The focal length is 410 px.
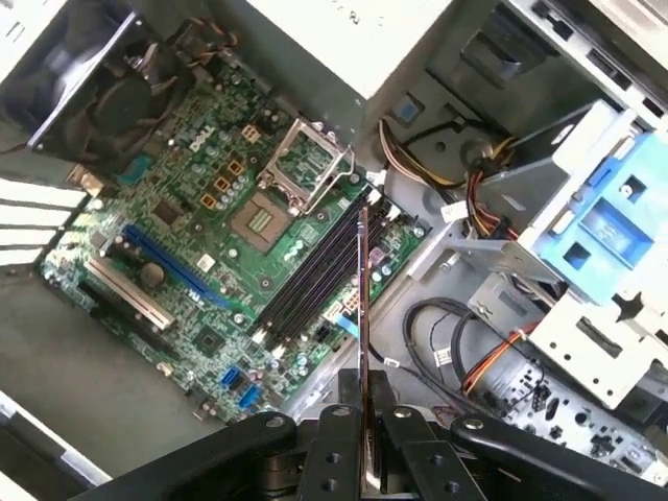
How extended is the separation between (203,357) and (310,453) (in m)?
0.294

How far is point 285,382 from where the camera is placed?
365 millimetres

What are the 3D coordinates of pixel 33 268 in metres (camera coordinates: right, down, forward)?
(-0.262, 0.012, 0.354)

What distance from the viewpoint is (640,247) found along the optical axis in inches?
8.20

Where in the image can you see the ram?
(361, 291)

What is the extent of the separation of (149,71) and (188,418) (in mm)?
263

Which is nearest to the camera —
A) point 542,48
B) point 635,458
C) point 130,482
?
point 130,482

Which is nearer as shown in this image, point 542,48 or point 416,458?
point 416,458

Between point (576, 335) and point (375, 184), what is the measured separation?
0.655 ft

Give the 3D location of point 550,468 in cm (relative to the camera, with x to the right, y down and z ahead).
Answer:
(4.7, 4.6, 8.9)

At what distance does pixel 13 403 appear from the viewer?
21.0 centimetres

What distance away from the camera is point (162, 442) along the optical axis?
11.61 inches

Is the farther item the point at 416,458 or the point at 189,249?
the point at 189,249

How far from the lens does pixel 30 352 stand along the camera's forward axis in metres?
0.281

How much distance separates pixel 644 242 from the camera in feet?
0.685

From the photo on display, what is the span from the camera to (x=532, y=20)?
202 millimetres

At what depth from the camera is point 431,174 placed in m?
0.357

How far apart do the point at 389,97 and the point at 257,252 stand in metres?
0.167
